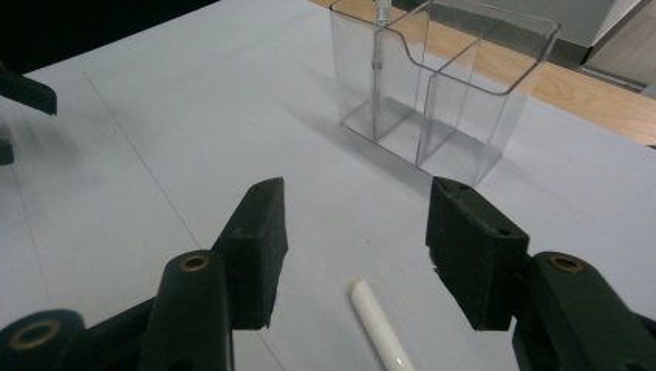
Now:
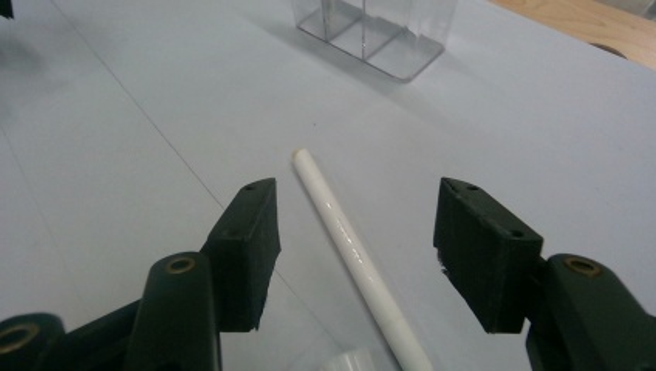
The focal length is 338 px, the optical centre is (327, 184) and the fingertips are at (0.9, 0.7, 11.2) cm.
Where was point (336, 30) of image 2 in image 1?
[384, 128]
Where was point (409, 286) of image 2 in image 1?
out of view
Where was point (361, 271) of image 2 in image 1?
out of view
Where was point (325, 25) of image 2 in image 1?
[374, 124]
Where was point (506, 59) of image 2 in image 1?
[571, 166]
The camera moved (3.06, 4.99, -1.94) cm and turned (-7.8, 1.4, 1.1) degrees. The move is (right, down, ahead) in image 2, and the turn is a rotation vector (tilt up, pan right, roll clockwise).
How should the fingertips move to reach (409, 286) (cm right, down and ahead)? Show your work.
Same point in image 1: out of view, so can't triangulate
Depth by eye: about 18.0 cm
Right of the camera = (x - centre x) * depth / focal length = (409 - 327) * 18.0 / 338 = 4.4 cm
Down from the camera = (y - centre y) * depth / focal length = (286 - 184) * 18.0 / 338 = 5.4 cm
Offset = (right, down, depth) - fingertips = (4.4, 5.4, 18.0) - (0.9, 0.7, 11.2) = (3.5, 4.7, 6.8) cm
Between the fingers? no
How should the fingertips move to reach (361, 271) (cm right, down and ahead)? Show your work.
Same point in image 1: out of view, so can't triangulate
Depth by eye: about 17.7 cm
Right of the camera = (x - centre x) * depth / focal length = (361 - 327) * 17.7 / 338 = 1.8 cm
Down from the camera = (y - centre y) * depth / focal length = (271 - 184) * 17.7 / 338 = 4.6 cm
Offset = (right, down, depth) - fingertips = (1.8, 4.6, 17.7) - (0.9, 0.7, 11.2) = (0.9, 3.9, 6.5) cm
Between the fingers? no
